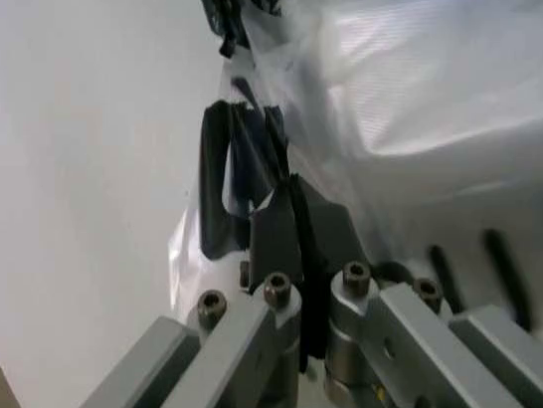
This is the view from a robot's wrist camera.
- Tell me: the surface at (x=244, y=177) or the surface at (x=108, y=283), which is nearer the camera?
- the surface at (x=244, y=177)
- Need depth of the surface at (x=361, y=71) from the camera. [meters]
- 0.164 meters
- camera to the surface at (x=23, y=32) distance pls
[meters]
- 0.330 meters
- Tell me which of the surface at (x=299, y=222) and the surface at (x=113, y=253) sits nearer to the lens.
- the surface at (x=299, y=222)
- How far back from the lens is the surface at (x=145, y=313) (meters)?
- 0.345 meters
- how far apart the surface at (x=108, y=283) and the surface at (x=145, y=313)
[meters]
- 0.060 meters
